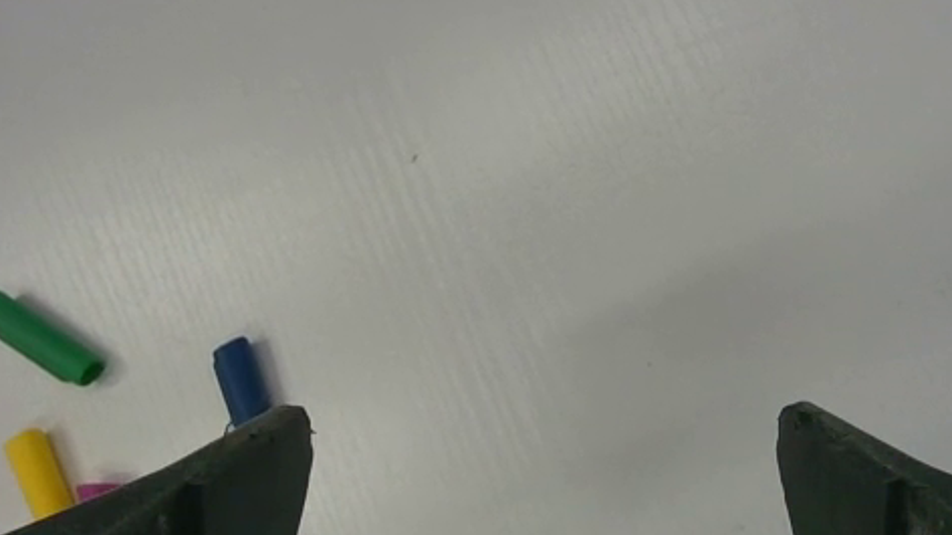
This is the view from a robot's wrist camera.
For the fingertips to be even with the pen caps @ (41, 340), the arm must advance 7.5cm.
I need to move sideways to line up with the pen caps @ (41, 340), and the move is 16.0cm left.
